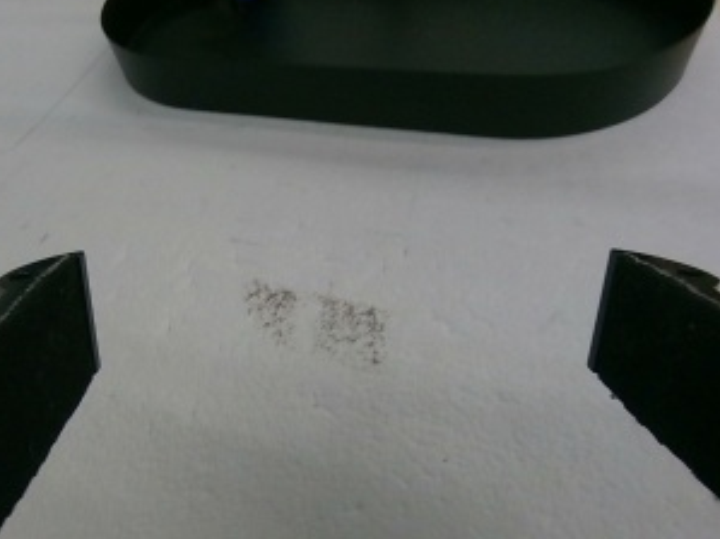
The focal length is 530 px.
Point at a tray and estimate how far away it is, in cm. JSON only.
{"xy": [502, 49], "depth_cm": 25.8}
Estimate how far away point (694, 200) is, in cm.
18.4
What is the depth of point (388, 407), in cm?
15.3
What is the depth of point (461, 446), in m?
0.143
